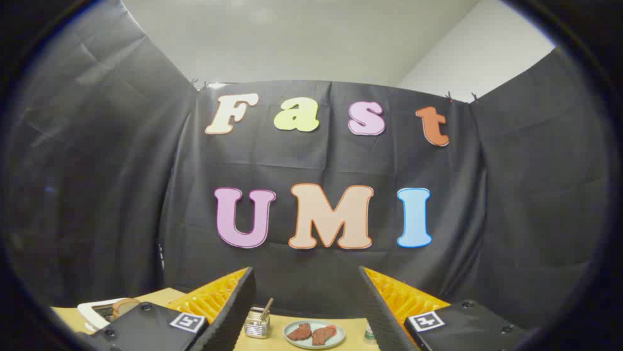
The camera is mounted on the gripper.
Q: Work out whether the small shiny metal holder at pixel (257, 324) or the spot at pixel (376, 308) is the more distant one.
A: The small shiny metal holder at pixel (257, 324)
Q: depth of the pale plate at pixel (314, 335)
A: Approx. 474 mm
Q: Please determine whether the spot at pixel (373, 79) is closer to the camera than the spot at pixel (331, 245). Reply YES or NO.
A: NO
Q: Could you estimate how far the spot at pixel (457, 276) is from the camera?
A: Approx. 649 mm
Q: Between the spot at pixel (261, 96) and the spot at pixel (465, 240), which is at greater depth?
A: The spot at pixel (261, 96)
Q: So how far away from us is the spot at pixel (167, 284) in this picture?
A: Approx. 749 mm
